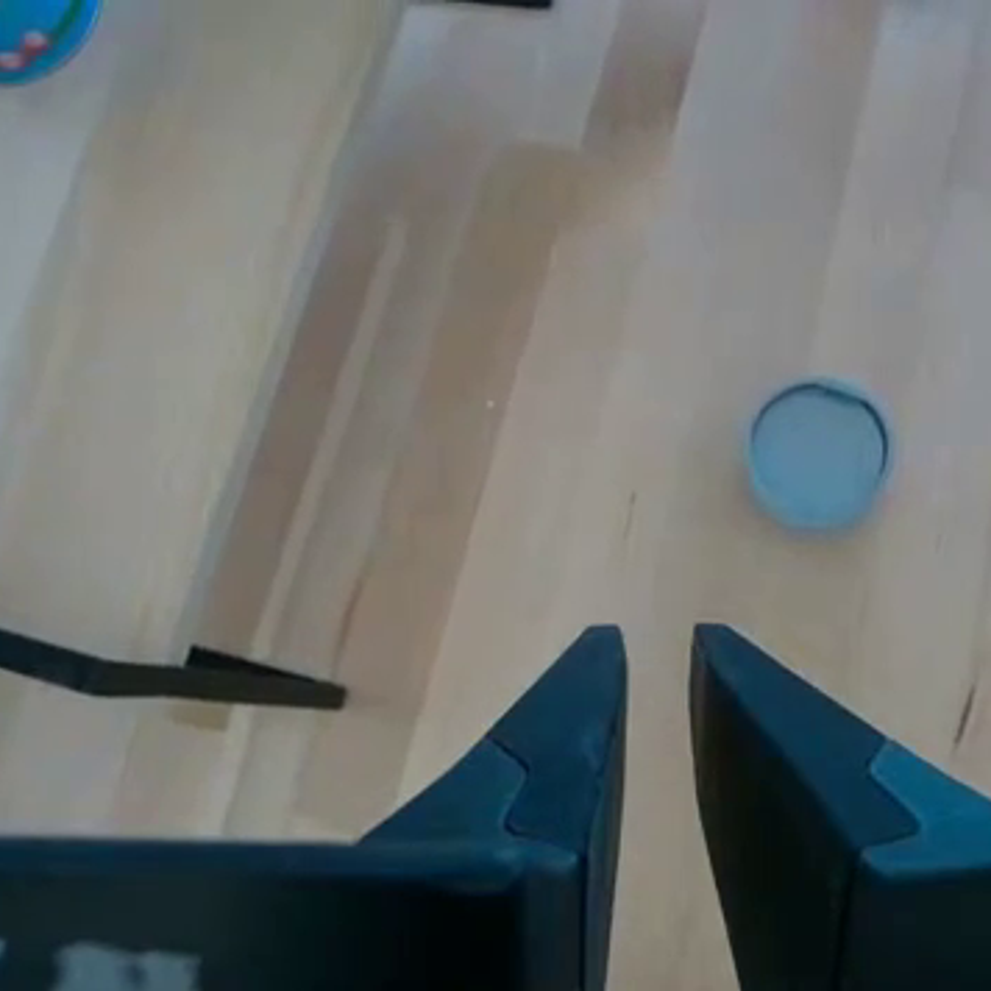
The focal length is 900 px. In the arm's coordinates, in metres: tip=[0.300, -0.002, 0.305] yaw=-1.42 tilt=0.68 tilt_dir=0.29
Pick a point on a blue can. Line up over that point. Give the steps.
Blue can: pixel (12, 54)
Where the gripper would land: (670, 774)
Error right in the image ~ -0.248 m
Error up in the image ~ 0.267 m
Image right, in the arm's axes = (cos(yaw), sin(yaw)) = (cos(-1.42), sin(-1.42)) = (0.150, -0.989)
Image up, in the arm's axes = (-sin(yaw), cos(yaw)) = (0.989, 0.150)
Move = error right * image right + error up * image up = -0.248 * (0.150, -0.989) + 0.267 * (0.989, 0.150) = (0.227, 0.285) m
Target = tip + move = (0.300, -0.002) + (0.227, 0.285) = (0.527, 0.283) m
Length of the move = sqrt(0.227**2 + 0.285**2) = 0.364 m
Already lined up (within 0.02 m)? 0.364 >= 0.02, so no
